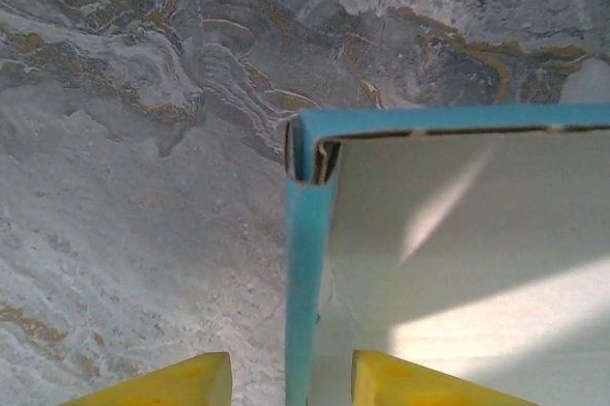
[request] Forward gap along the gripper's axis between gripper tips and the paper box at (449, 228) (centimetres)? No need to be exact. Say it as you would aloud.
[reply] four centimetres
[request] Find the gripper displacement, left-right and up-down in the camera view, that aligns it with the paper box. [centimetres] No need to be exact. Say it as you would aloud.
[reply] five centimetres right, two centimetres up
